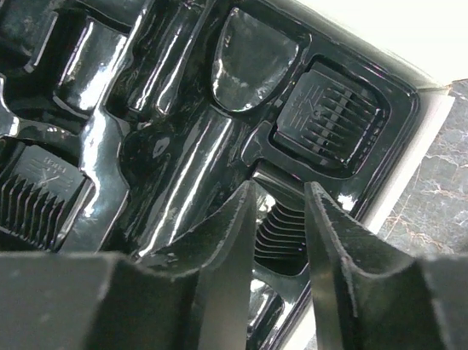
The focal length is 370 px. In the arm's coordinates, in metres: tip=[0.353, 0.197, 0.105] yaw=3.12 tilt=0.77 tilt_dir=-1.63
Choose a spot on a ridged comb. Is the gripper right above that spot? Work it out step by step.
Ridged comb: at (280, 231)
Where the gripper would land: (278, 169)
Offset right in the picture: about 0.001 m
Offset up in the picture: about -0.035 m
Picture right, in the arm's axes = (cos(yaw), sin(yaw)) = (cos(3.12), sin(3.12)) = (-1.000, 0.022)
Picture up, in the arm's axes = (-sin(yaw), cos(yaw)) = (-0.022, -1.000)
Move = offset right * picture right + offset up * picture up = 0.001 * (-1.000, 0.022) + (-0.035) * (-0.022, -1.000) = (0.000, 0.035) m
Goal = tip + move = (0.353, 0.197) + (0.000, 0.035) = (0.353, 0.232) m
Distance to move = sqrt(0.000^2 + 0.035^2) = 0.035 m
Lined up (within 0.02 m)? 0.035 >= 0.02, so no
